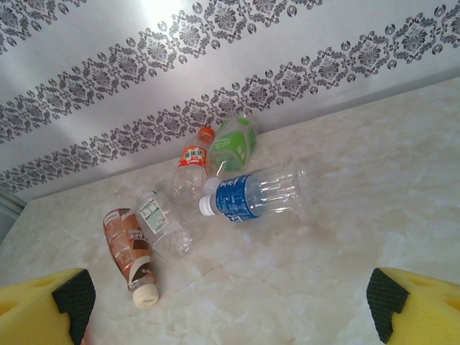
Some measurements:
keeping the gripper still, which horizontal direction in the frame should the blue-labelled bottle seen at <251, 195> go to line up with it? Answer: left
what side of the white-labelled bottle seen at <162, 227> is the gripper on, horizontally speaking, in this image? Answer: right
Which side of the green bottle seen at <233, 144> is the white-labelled bottle seen at <162, 227> on in the image, left or right? Answer: left
